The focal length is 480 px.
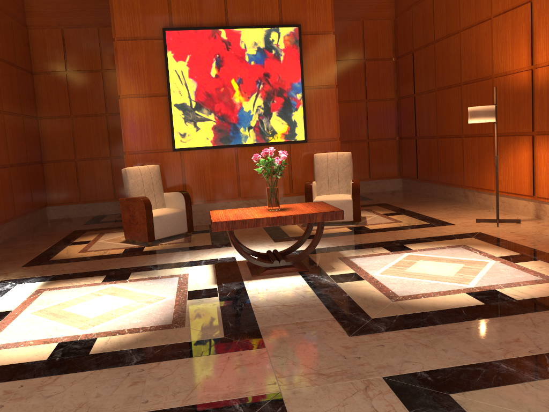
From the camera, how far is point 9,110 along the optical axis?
7.37 m

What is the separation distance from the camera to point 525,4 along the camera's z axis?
583 centimetres

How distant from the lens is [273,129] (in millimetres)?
7069

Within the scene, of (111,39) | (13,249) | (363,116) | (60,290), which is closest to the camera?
(60,290)

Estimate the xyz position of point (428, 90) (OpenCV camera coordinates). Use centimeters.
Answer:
(272, -170, 837)

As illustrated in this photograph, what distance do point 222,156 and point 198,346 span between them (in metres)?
4.46

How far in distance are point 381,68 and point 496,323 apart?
747cm

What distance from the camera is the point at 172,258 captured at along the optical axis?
202 inches

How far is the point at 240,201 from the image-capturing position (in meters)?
7.19

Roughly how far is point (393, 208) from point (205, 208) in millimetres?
2942

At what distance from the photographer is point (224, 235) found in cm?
619

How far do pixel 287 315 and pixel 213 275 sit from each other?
1.28 m

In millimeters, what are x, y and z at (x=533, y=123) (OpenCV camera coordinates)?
(3196, -787, 5857)

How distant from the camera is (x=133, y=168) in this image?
624cm

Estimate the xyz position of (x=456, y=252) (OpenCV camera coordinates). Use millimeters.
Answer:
(1762, 633, 4599)

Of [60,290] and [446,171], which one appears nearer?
[60,290]

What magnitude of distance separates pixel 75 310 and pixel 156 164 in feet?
11.5

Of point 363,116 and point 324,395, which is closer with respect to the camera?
point 324,395

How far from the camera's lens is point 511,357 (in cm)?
245

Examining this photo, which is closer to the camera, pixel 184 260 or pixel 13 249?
pixel 184 260

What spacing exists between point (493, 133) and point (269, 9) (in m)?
3.67

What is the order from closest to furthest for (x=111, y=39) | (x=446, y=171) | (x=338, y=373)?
1. (x=338, y=373)
2. (x=446, y=171)
3. (x=111, y=39)

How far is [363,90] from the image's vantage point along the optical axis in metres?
9.56
